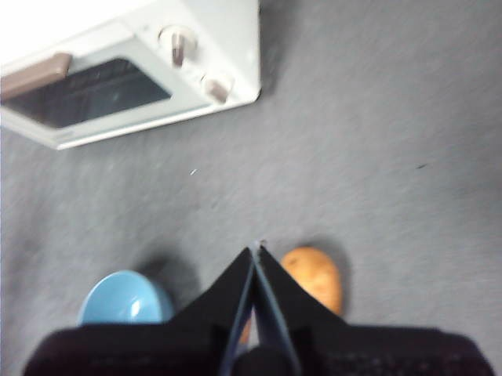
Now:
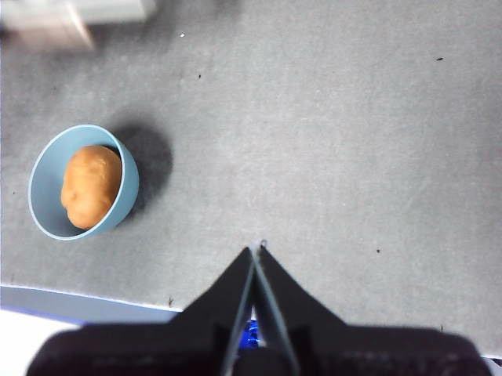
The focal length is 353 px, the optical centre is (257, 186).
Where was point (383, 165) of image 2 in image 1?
[394, 271]
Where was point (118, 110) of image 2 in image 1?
[146, 246]
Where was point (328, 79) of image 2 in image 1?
[326, 196]
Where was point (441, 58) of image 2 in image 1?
[422, 166]
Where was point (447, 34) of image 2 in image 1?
[422, 144]
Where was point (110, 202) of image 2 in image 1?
hidden
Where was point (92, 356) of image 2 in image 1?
on the gripper
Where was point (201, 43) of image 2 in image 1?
[210, 176]
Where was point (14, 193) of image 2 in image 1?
hidden
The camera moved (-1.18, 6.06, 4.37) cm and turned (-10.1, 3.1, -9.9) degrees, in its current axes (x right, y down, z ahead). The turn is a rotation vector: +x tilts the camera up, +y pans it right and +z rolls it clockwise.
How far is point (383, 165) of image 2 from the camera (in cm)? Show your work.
In image 1: (394, 271)
Lens distortion: small
Without the rotation = (394, 271) rotated by (10.1, -3.1, 9.9) degrees = (358, 226)
Disparity in y = 226 - 165 = 61 px
Pixels from centre = 226 - 186 = 40 px
Depth = (focal length * move down - pixels from centre * move ahead) / disparity = (353 * 6.06 - 40 * 4.37) / 61 = (2139.18 - 174.8) / 61 = 1964.38 / 61 = 32.2 cm
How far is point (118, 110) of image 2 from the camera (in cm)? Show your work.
In image 1: (146, 246)
Lens distortion: small
Without the rotation = (146, 246) rotated by (10.1, -3.1, 9.9) degrees = (122, 162)
Disparity in y = 162 - 110 = 52 px
Pixels from centre = 162 - 186 = -24 px
Depth = (focal length * move down - pixels from centre * move ahead) / disparity = (353 * 6.06 - (-24) * 4.37) / 52 = (2139.18 - (-104.88)) / 52 = 2244.06 / 52 = 43.2 cm
